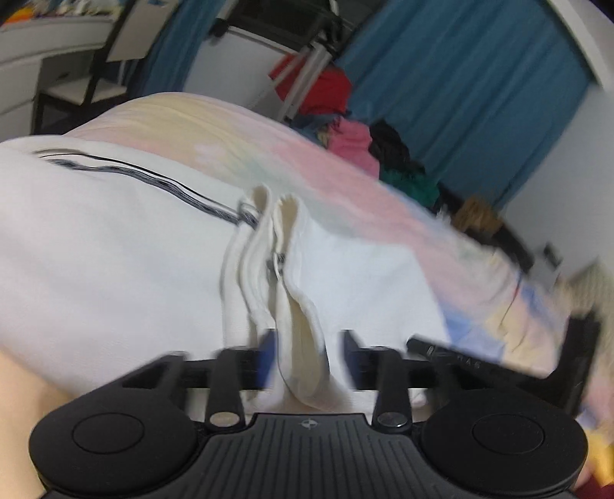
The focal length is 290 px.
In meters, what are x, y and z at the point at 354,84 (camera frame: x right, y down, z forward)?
(0.264, -1.124, 1.470)

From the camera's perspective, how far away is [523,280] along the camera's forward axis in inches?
36.18

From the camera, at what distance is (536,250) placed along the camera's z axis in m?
1.578

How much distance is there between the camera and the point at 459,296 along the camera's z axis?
21.58 inches

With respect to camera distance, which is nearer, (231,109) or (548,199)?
(231,109)

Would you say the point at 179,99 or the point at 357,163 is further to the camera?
the point at 357,163

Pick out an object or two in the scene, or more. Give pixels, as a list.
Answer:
- white garment (115,250)
- dark striped band (154,181)

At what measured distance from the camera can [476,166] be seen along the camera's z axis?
1770mm

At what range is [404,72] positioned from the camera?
1406 millimetres

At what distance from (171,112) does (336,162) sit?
15.84 inches

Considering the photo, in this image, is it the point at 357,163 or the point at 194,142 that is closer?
the point at 194,142

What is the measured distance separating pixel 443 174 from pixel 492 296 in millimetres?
1450

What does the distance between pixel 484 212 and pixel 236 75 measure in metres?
1.835

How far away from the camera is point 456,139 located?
1.680 meters

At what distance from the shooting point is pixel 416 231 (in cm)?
64.9

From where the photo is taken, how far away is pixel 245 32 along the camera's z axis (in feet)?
4.216

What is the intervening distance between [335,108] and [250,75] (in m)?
0.665

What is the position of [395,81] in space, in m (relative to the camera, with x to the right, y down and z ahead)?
(0.524, -1.169, 1.450)
